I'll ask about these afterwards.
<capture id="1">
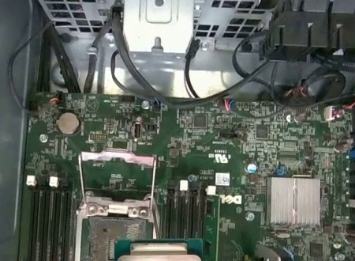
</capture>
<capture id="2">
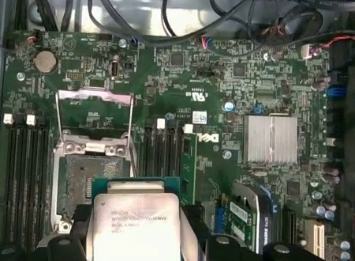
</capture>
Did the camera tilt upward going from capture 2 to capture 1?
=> Yes.
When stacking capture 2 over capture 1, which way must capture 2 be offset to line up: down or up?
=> Down.
